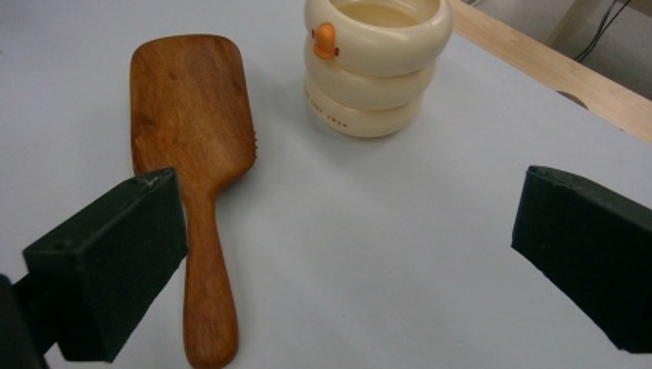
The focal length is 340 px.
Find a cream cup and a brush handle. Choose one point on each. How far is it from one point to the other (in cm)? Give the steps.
Cream cup: at (383, 37), depth ≈ 20.4 cm
Brush handle: at (209, 306), depth ≈ 18.7 cm
Gap across the image ≈ 18.8 cm
Depth gap = 20.4 - 18.7 = 1.7 cm
Straight-line distance = √(gap across the image² + depth gap²) = √(18.8² + 1.7²) = 18.9 cm
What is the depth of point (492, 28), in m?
0.42
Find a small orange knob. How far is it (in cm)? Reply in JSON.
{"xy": [325, 49], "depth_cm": 21.7}
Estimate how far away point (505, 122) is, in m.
0.31
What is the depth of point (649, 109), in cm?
36.0
